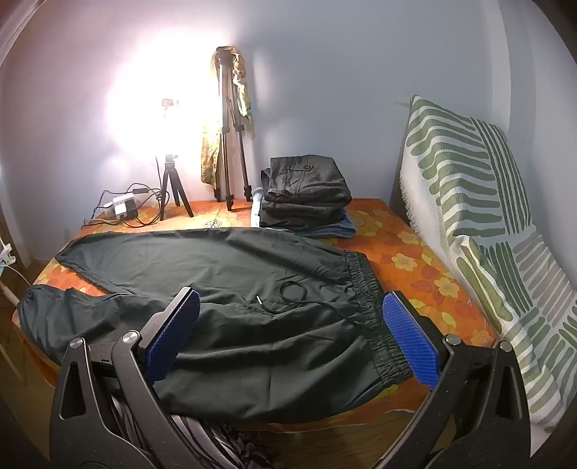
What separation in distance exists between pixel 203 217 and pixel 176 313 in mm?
572

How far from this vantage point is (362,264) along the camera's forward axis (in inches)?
16.07

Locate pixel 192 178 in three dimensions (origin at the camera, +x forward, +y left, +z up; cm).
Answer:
(66.4, 31.5, 16.4)

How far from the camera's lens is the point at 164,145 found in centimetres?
54.0

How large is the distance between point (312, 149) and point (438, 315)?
57.0 cm

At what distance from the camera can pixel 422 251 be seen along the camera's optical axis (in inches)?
18.86

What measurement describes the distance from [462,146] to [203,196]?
2.795 feet

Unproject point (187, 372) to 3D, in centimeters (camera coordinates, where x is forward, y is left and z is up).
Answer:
(22.8, 13.5, -19.2)

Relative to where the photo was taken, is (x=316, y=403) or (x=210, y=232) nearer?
(x=316, y=403)

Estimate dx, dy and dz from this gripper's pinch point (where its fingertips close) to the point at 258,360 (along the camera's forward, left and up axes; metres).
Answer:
(0.126, 0.042, -0.138)

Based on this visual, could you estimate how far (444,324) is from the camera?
290 mm

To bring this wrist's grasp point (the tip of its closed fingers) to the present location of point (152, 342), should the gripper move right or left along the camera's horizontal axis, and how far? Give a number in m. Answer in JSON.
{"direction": "left", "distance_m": 0.051}

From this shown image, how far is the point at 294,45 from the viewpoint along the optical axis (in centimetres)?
47.8

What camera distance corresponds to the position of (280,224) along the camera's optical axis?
0.492 meters

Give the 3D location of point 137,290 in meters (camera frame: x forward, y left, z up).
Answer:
(0.343, 0.293, -0.118)

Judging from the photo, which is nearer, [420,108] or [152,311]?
[152,311]

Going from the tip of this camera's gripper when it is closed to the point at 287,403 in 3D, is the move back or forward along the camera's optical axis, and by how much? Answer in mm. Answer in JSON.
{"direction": "forward", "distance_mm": 72}

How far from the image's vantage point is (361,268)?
399mm

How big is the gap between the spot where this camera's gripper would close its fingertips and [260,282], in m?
0.275

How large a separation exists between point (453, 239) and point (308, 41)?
666 millimetres

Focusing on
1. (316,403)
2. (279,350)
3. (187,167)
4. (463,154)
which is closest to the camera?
(316,403)

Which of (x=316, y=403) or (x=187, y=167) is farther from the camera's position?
(x=187, y=167)

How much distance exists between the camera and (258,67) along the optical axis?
51.4 cm

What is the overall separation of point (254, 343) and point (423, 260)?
0.414 m

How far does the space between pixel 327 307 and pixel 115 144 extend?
83.2cm

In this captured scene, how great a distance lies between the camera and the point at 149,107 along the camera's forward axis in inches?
20.44

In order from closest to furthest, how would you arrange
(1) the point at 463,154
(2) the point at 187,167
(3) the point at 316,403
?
(3) the point at 316,403
(1) the point at 463,154
(2) the point at 187,167
